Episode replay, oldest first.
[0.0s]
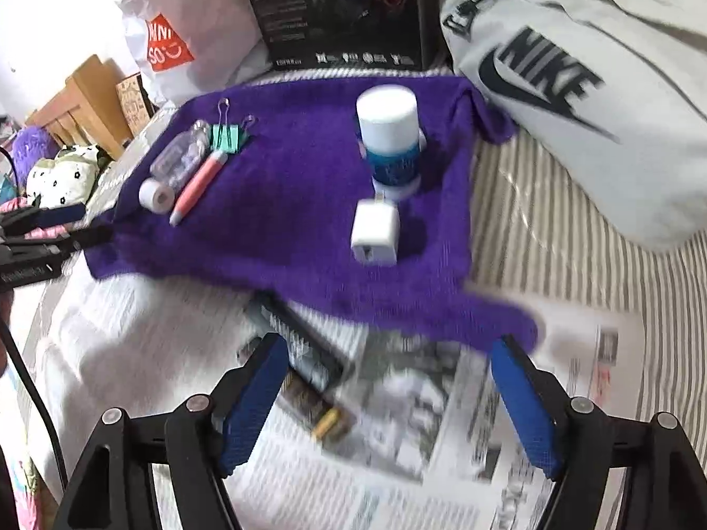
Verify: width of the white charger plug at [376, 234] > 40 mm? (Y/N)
N

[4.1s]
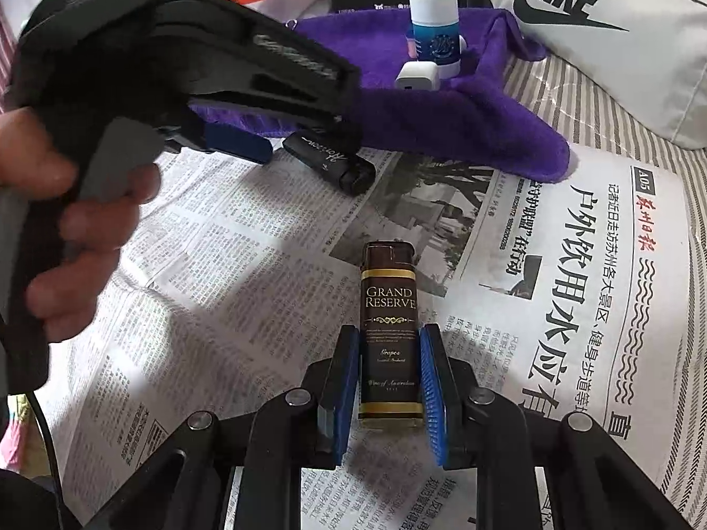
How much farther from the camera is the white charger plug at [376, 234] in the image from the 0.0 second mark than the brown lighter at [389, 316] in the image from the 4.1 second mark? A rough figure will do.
68 mm

